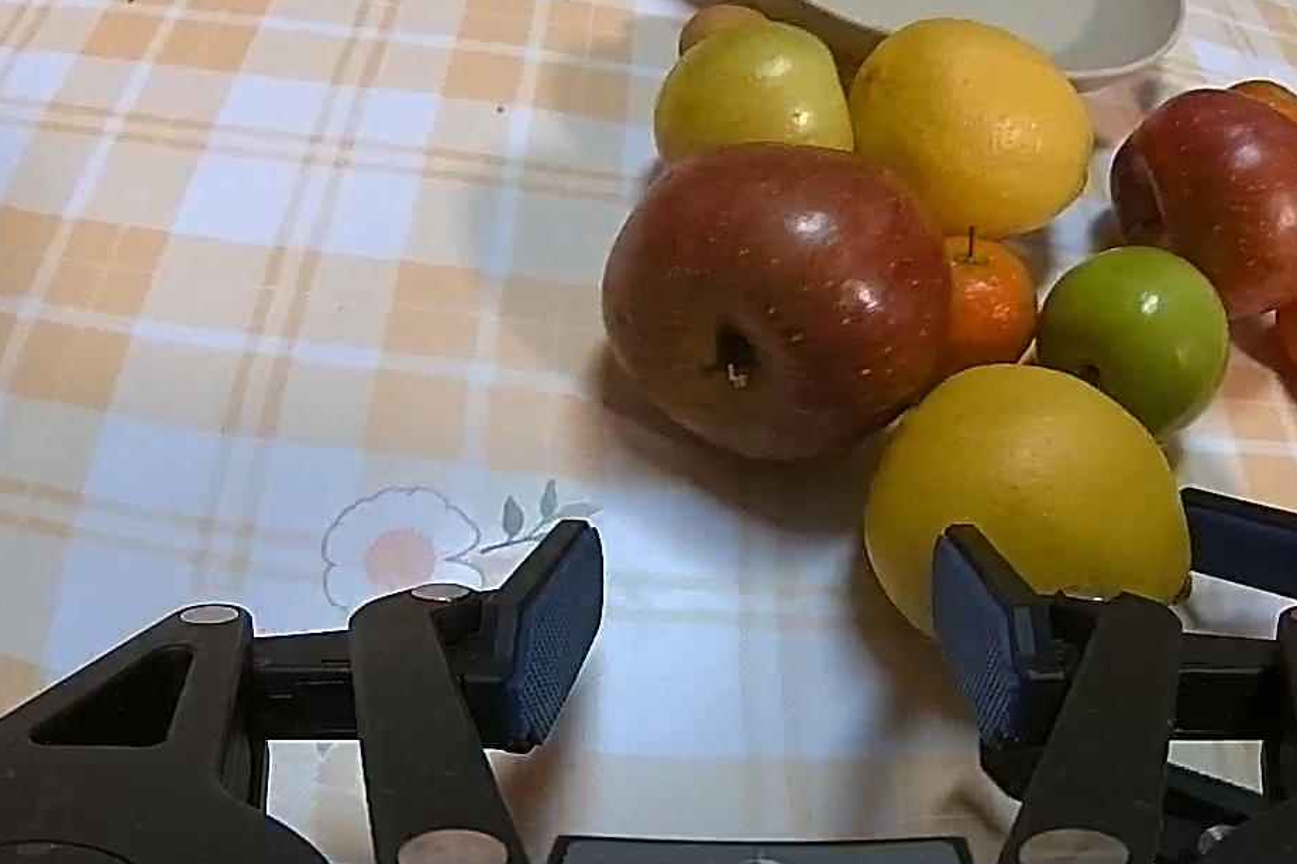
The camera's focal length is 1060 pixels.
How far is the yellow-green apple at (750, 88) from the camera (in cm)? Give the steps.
True size ≈ 4.2 cm
Opposite edges: (657, 95), (839, 82)
Size in pixels = √((839 − 657)² + (95 − 82)²) = 182 px
Distance from the camera = focal length × true size / size in pixels = 1060 × 4.2 / 182 = 24.5 cm
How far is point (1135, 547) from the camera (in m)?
0.170
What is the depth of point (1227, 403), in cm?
26.5
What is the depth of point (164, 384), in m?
0.193
